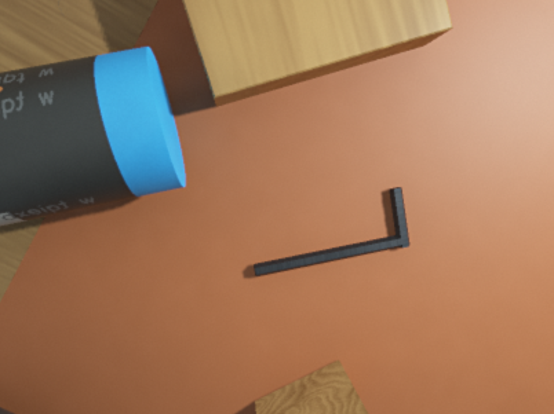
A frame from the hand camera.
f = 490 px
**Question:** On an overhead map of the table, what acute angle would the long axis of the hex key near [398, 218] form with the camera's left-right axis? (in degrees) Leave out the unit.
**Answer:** 11

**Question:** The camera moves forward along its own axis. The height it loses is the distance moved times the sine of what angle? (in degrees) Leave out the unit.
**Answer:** 83

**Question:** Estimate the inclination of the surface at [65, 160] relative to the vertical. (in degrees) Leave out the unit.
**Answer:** 69

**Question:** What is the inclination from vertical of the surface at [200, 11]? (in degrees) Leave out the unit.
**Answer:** 90

